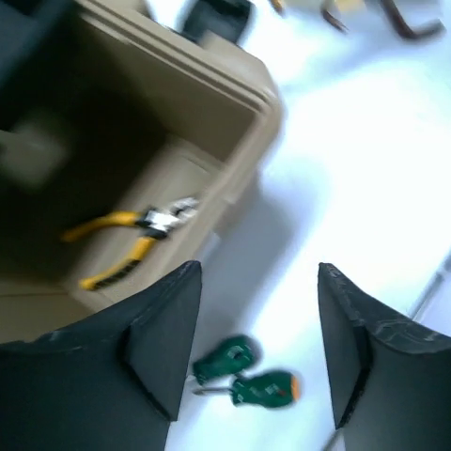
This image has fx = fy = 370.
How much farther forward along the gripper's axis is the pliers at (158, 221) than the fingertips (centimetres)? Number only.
15.8
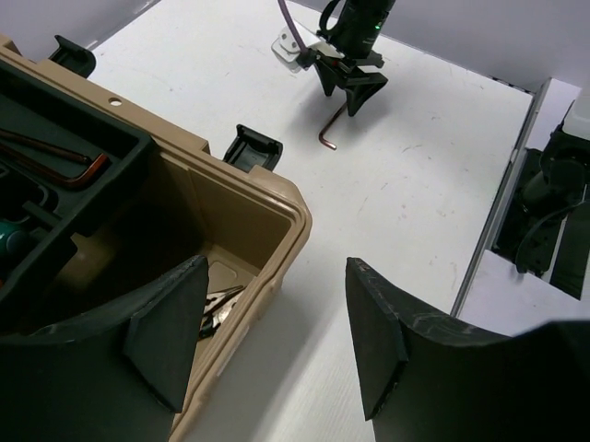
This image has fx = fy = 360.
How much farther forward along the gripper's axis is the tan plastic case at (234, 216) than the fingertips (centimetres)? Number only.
14.6
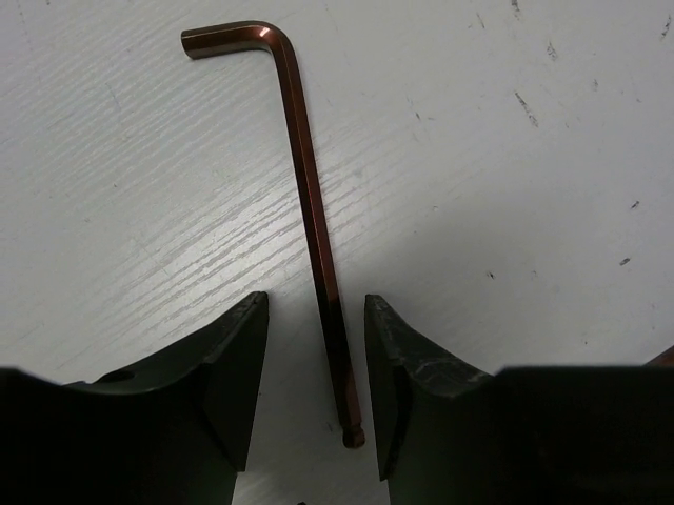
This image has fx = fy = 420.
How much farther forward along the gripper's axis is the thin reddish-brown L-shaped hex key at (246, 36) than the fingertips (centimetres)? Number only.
7.7
